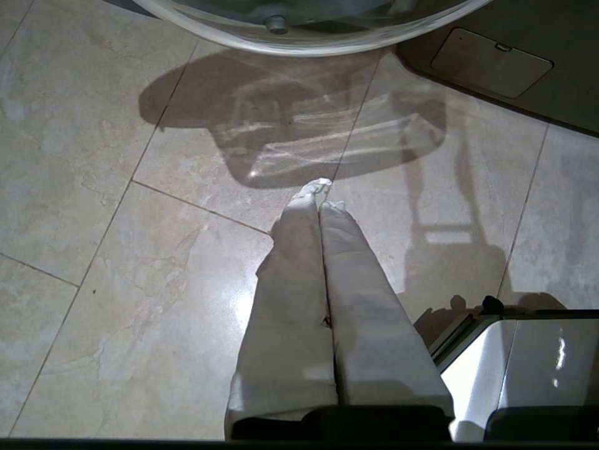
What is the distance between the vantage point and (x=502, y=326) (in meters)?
0.447

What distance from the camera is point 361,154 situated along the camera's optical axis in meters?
0.747

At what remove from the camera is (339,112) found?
0.760m

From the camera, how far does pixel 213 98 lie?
0.753 metres

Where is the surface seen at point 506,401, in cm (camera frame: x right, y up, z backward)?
(21.6, -18.5, -43.2)

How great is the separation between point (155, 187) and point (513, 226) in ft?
2.087

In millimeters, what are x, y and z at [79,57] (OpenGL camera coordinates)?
(-418, 318, -753)

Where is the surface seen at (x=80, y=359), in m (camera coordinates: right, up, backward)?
(-0.364, -0.223, -0.653)

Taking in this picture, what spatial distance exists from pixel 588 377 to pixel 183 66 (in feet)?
2.523

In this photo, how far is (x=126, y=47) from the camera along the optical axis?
0.762 m

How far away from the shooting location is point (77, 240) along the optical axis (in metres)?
0.688

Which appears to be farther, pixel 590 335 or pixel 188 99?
pixel 188 99

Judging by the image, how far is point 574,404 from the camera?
17.18 inches

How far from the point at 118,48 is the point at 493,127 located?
719mm

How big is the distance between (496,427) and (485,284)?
324 millimetres

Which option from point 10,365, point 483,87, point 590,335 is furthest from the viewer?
point 483,87

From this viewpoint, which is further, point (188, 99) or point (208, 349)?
point (188, 99)

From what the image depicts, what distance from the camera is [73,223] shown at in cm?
69.3

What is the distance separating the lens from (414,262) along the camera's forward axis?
0.714 meters

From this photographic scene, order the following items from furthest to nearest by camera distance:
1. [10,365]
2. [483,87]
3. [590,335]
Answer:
[483,87]
[10,365]
[590,335]

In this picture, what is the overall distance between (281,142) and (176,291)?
0.321 metres

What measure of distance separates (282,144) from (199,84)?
194mm
